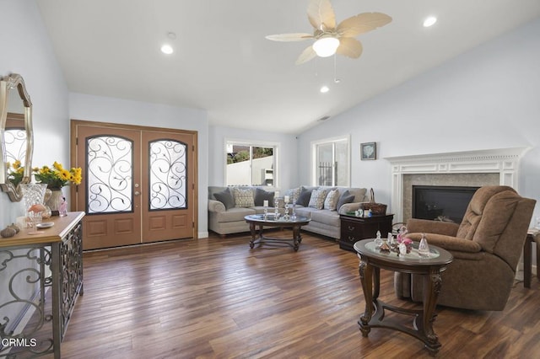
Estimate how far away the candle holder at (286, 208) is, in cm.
458.6
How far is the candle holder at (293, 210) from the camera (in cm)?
457.0
